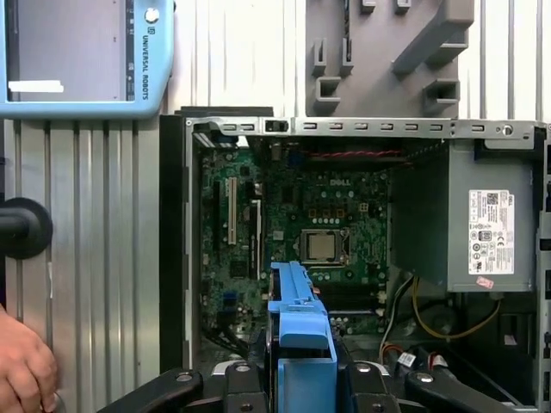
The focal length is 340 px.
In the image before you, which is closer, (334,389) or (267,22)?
(334,389)

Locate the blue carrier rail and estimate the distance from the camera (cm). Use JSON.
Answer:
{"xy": [302, 344], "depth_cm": 13.0}

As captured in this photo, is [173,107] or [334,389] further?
[173,107]

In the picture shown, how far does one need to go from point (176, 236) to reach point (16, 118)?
0.32m

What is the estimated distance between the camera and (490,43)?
1.526 ft

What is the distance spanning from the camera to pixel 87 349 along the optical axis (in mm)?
466

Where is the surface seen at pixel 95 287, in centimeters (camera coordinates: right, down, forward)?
(-24.5, 10.5, 46.5)

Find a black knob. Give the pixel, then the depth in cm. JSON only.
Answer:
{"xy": [21, 228], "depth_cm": 43.9}

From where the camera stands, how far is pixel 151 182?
46.3 cm

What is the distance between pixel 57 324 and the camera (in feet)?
1.52

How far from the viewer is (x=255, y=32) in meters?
0.46

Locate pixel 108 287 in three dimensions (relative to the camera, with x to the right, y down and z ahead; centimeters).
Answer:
(-22.8, 10.5, 46.5)

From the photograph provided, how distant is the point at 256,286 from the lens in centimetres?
44.6

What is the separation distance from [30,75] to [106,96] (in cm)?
10.3

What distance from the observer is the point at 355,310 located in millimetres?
445

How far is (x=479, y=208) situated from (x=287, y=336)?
261 mm

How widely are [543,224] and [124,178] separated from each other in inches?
18.72

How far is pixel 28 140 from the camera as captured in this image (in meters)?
0.46
